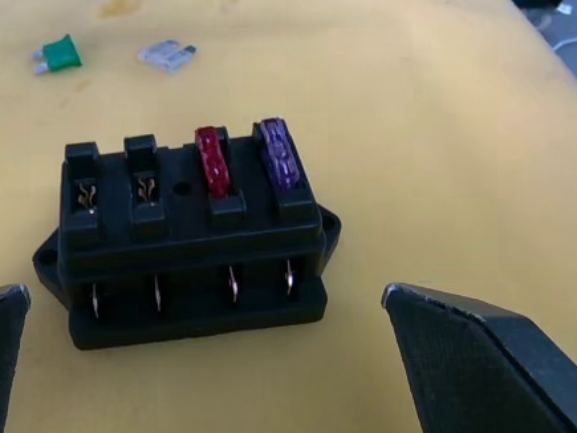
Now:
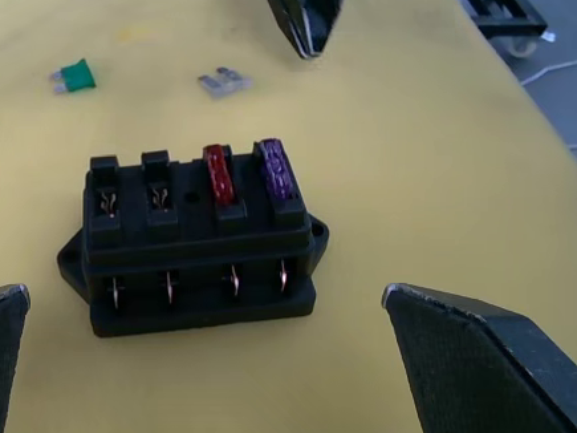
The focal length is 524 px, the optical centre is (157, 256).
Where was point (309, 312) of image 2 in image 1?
[319, 318]
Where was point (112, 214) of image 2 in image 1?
[91, 209]
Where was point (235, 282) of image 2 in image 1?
[233, 286]
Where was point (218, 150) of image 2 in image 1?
[211, 133]
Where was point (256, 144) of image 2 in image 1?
[256, 125]
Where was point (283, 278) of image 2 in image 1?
[289, 280]
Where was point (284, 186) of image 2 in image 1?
[289, 174]
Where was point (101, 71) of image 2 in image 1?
[87, 48]
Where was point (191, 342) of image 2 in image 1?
[184, 354]
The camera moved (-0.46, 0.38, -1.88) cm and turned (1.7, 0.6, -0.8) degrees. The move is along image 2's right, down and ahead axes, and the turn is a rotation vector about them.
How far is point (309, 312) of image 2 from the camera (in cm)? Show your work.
In image 1: (319, 318)
Lens distortion: small
Corrected for the turn = (319, 318) rotated by (-1.7, -0.6, 0.8) degrees = (313, 336)
Disparity in y = 336 - 312 = 24 px
Pixels from centre = 336 - 256 = 80 px
Depth = (focal length * move down - pixels from centre * move ahead) / disparity = (524 * 0.38 - 80 * (-1.88)) / 24 = (199.12 - (-150.4)) / 24 = 349.52 / 24 = 14.6 cm
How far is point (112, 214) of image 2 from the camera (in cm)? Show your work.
In image 1: (91, 209)
Lens distortion: small
Corrected for the turn = (91, 209) rotated by (-1.7, -0.6, 0.8) degrees = (86, 224)
Disparity in x = 86 - 112 = -26 px
Pixels from centre = 86 - 157 = -71 px
Depth = (focal length * move right - pixels from centre * move ahead) / disparity = (524 * (-0.46) - (-71) * (-1.88)) / (-26) = (-241.04 - 133.48) / (-26) = -374.52 / (-26) = 14.4 cm
